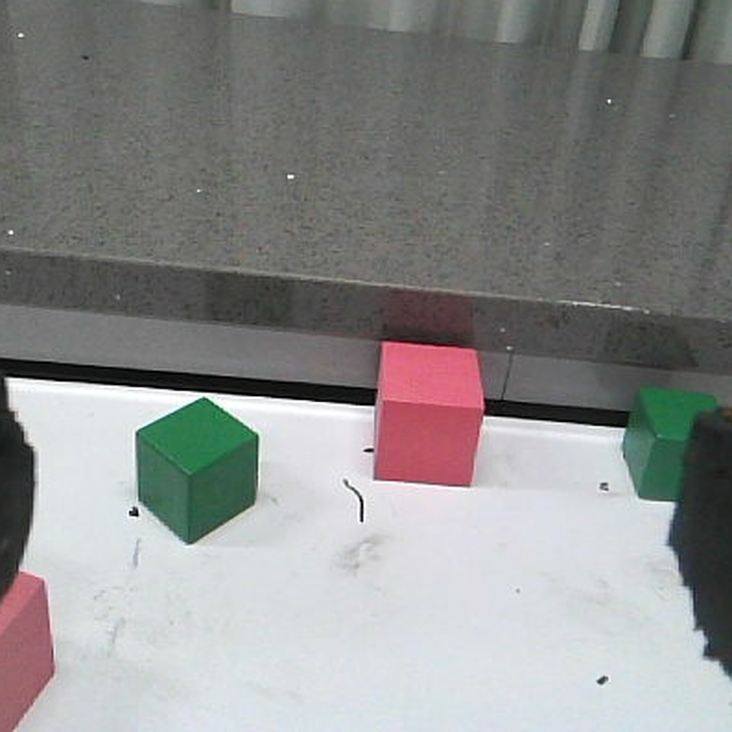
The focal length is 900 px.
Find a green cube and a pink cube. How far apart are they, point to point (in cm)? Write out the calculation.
Green cube: at (196, 454), depth: about 47.5 cm
Pink cube: at (430, 410), depth: about 51.6 cm
Gap in the image plane: about 12.6 cm
Depth gap = 51.6 - 47.5 = 4.1 cm
Distance = sqrt(gap in the image plane^2 + depth gap^2) = sqrt(12.6^2 + 4.1^2) = 13.3 cm
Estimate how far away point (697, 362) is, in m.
0.581
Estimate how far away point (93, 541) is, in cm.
48.0
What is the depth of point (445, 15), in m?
1.143
